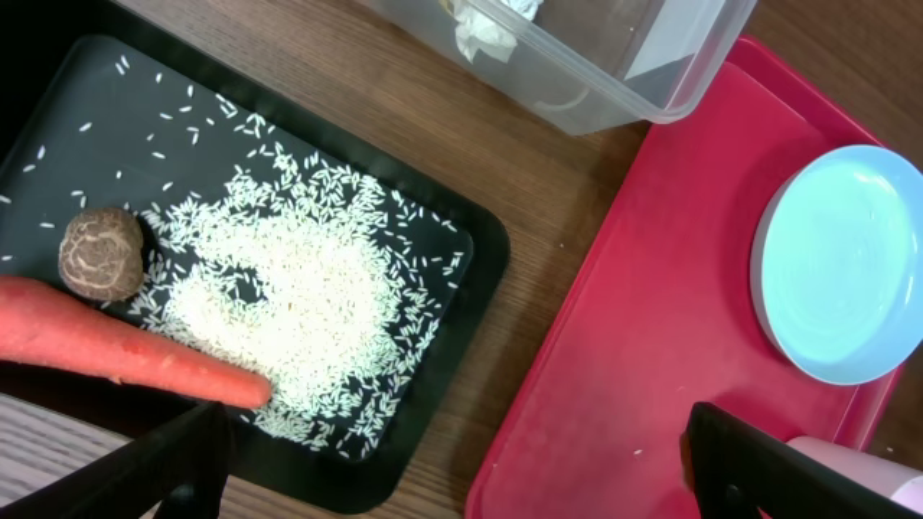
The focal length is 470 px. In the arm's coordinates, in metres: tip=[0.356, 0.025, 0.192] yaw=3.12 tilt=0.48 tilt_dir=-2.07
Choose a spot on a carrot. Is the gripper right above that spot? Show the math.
Carrot: at (62, 336)
Going straight down, the gripper lands at: (384, 304)
Error right in the image ≈ -0.157 m
Error up in the image ≈ -0.009 m
Image right, in the arm's axes = (cos(yaw), sin(yaw)) = (cos(3.12), sin(3.12)) = (-1.000, 0.022)
Image up, in the arm's axes = (-sin(yaw), cos(yaw)) = (-0.022, -1.000)
Move = error right × image right + error up × image up = -0.157 × (-1.000, 0.022) + (-0.009) × (-0.022, -1.000) = (0.157, 0.006) m
Target = tip + move = (0.356, 0.025) + (0.157, 0.006) = (0.513, 0.031) m
Length of the move = √(0.157² + 0.006²) = 0.157 m
Lined up (within 0.02 m)? 0.157 ≥ 0.02, so no
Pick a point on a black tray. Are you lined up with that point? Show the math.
Black tray: at (343, 485)
Going straight down, the gripper lands at: (384, 304)
Error right in the image ≈ -0.025 m
Error up in the image ≈ -0.111 m
Image right, in the arm's axes = (cos(yaw), sin(yaw)) = (cos(3.12), sin(3.12)) = (-1.000, 0.022)
Image up, in the arm's axes = (-sin(yaw), cos(yaw)) = (-0.022, -1.000)
Move = error right × image right + error up × image up = -0.025 × (-1.000, 0.022) + (-0.111) × (-0.022, -1.000) = (0.027, 0.110) m
Target = tip + move = (0.356, 0.025) + (0.027, 0.110) = (0.383, 0.135) m
Length of the move = √(0.027² + 0.110²) = 0.113 m
Lined up (within 0.02 m)? 0.113 ≥ 0.02, so no
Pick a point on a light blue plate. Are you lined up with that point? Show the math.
Light blue plate: at (834, 268)
Going straight down, the gripper lands at: (384, 304)
Error right in the image ≈ 0.360 m
Error up in the image ≈ 0.021 m
Image right, in the arm's axes = (cos(yaw), sin(yaw)) = (cos(3.12), sin(3.12)) = (-1.000, 0.022)
Image up, in the arm's axes = (-sin(yaw), cos(yaw)) = (-0.022, -1.000)
Move = error right × image right + error up × image up = 0.360 × (-1.000, 0.022) + 0.021 × (-0.022, -1.000) = (-0.360, -0.013) m
Target = tip + move = (0.356, 0.025) + (-0.360, -0.013) = (-0.004, 0.012) m
Length of the move = √((-0.360)² + (-0.013)²) = 0.360 m
Lined up (within 0.02 m)? 0.360 ≥ 0.02, so no
